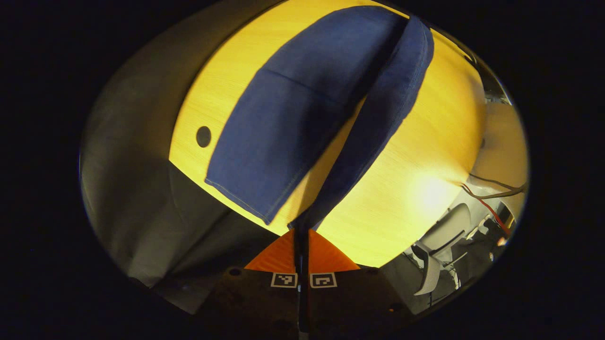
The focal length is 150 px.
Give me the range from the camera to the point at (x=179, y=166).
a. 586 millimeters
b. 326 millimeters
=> b. 326 millimeters
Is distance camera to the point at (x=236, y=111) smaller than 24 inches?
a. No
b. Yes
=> b. Yes
